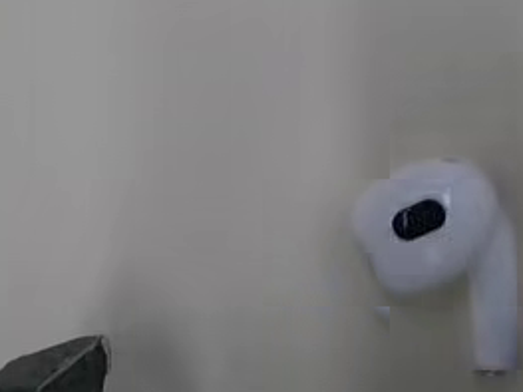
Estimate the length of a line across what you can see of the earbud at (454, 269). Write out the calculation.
Actual size ~ 3.1 cm
Edges: (401, 168), (508, 371)
Size in the image = sqrt((508 - 401)**2 + (371 - 168)**2) = 229 px
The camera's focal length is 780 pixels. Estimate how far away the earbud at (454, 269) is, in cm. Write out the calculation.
Distance = focal length * actual size / size in the image = 780 * 3.1 / 229 = 10.6 cm
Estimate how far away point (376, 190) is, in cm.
9.8
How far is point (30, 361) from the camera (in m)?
0.087
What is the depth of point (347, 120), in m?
0.097
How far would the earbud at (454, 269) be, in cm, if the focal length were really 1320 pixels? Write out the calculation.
Distance = focal length * actual size / size in the image = 1320 * 3.1 / 229 = 17.9 cm
